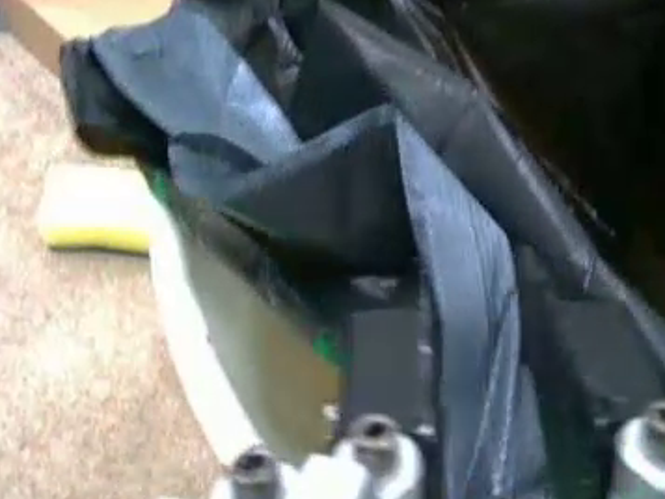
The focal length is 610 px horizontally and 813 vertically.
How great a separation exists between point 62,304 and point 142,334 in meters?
0.076

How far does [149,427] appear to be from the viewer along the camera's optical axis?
20.58 inches

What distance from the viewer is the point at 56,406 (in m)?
0.525

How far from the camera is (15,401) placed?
1.718 ft

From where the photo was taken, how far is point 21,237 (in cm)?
62.7

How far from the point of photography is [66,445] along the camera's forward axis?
506 mm

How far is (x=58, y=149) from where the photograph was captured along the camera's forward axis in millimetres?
706

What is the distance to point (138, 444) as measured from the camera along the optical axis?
1.681 ft

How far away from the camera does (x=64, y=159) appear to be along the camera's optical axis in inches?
27.44

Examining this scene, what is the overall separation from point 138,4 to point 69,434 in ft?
1.401

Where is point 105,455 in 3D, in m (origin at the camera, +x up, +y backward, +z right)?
(-0.124, -0.505, -0.180)

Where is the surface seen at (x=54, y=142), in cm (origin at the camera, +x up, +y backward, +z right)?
(8.7, -71.3, -30.2)

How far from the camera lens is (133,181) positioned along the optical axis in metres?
0.641

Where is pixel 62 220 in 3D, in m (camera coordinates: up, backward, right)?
(0.019, -0.609, -0.252)
